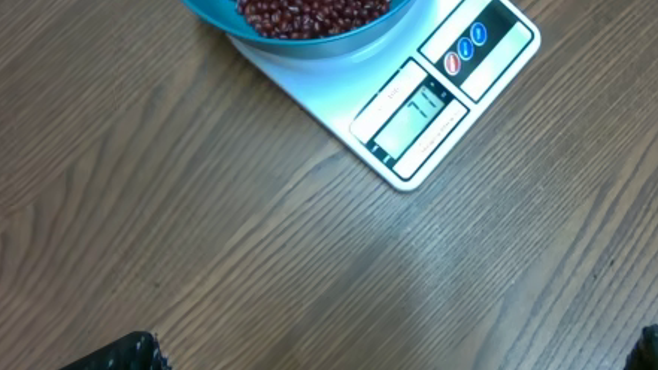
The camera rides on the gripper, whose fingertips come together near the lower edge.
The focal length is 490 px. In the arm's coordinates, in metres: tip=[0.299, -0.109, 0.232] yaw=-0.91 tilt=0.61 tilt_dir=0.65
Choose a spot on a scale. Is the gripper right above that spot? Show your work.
Scale: at (428, 108)
Spot straight below the gripper: (395, 290)
Gap right in the image ≈ 0.021 m
Gap up in the image ≈ 0.123 m
Image right, in the arm's axes = (cos(yaw), sin(yaw)) = (cos(-0.91), sin(-0.91)) = (0.614, -0.790)
Image up, in the arm's axes = (-sin(yaw), cos(yaw)) = (0.790, 0.614)
Move = gap right × image right + gap up × image up = 0.021 × (0.614, -0.790) + 0.123 × (0.790, 0.614) = (0.110, 0.059) m
Goal = tip + move = (0.299, -0.109) + (0.110, 0.059) = (0.409, -0.050) m
Distance to move = √(0.110² + 0.059²) = 0.125 m
Lined up (within 0.02 m)? 0.125 ≥ 0.02, so no
